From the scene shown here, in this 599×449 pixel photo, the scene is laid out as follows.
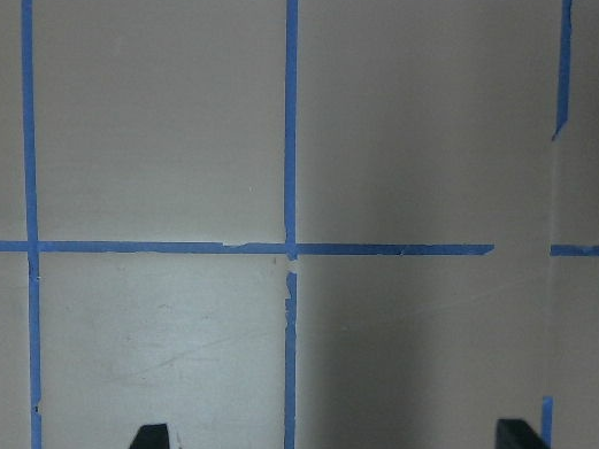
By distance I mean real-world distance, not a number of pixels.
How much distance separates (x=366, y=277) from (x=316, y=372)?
0.329ft

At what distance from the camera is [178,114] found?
19.06 inches

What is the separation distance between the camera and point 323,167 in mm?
486

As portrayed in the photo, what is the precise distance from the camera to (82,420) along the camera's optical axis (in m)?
0.493

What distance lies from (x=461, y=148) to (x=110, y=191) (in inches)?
12.63

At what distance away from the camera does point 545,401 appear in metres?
0.494

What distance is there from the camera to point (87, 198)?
1.595 feet

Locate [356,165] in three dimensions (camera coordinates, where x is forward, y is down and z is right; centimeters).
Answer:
(48.6, -5.3, 5.2)

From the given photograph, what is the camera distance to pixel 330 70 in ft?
1.586

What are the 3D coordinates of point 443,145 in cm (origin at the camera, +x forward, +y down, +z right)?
(48.6, -7.1, 12.9)

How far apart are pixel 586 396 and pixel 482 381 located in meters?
0.098

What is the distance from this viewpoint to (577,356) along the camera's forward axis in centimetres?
49.3

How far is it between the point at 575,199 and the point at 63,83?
47.4 centimetres

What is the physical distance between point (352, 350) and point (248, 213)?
6.28 inches

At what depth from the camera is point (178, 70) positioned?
483 mm

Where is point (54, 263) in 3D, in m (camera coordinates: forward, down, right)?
(0.488, 0.036, -0.227)

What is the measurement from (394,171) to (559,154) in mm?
148

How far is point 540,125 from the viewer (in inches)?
19.12
